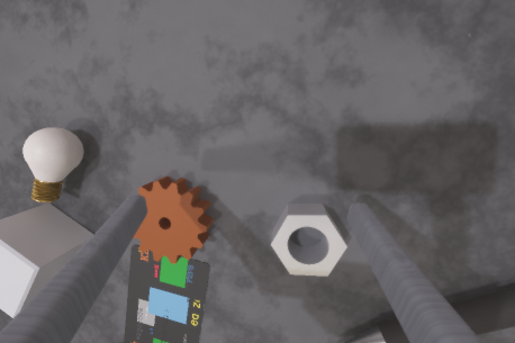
Query: Estimate how much forward motion is left before the fingertips draw level with the card.
Result: Ignoring sideways offset, the card is ahead of the fingertips along the approach axis by 0.5 inches.
Query: Lining up with the bulb — what's the left/right and up/down move for the gripper?
Result: The gripper is lined up with the bulb once it moves 4.2 inches left and 0.3 inches up.
Query: The card left of the gripper?
Result: Yes.
Query: Find the gripper displacement, left-right and up-down in the camera view, that aligns it with the block.
Result: To face the block head-on, the hand should translate 4.6 inches left and 1.4 inches down.
Query: Vertical offset of the card w.r.t. gripper axis, gripper frame.
Result: The vertical component of the card's offset from the gripper axis, in the wrist image, is 3.8 inches down.
Query: Operator here: in the gripper camera, should I jog up or down to aim at the marker?
Result: Pointing the TCP at the marker means moving it in the image down.
Query: In the wrist image, what vertical offset does the gear have from the end effector's pointing axis?
Result: In the wrist view, the vertical jog that puts the tool tip in line with the gear is 0.9 inches down.
Query: Which way should you move, and how far in each direction, so you point directly at the nut?
Result: Getting the TCP in line with the nut takes 1.3 inches right and 1.5 inches down.
